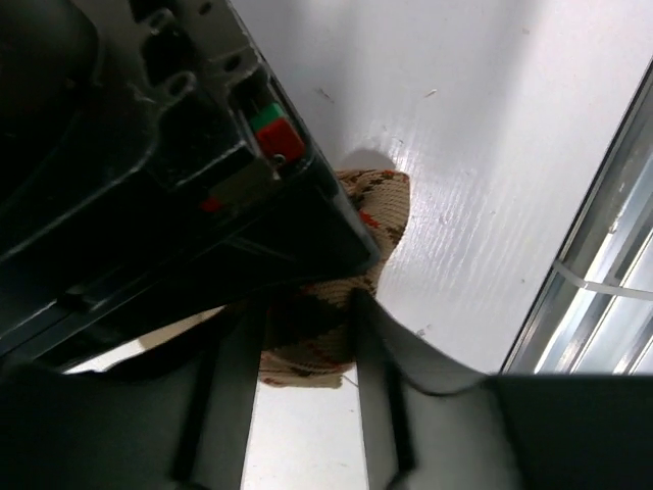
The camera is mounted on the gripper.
Question: What distance separates the metal rail seen at (602,265) from the camera?
Answer: 17.5 cm

Question: Of the two, the spot at (99,322) and the spot at (586,366), which is closest to the camera?
Answer: The spot at (99,322)

Question: If you measured straight from the metal rail seen at (602,265) to the spot at (248,330) with a ruler, what would you get?
Answer: 15.8 cm

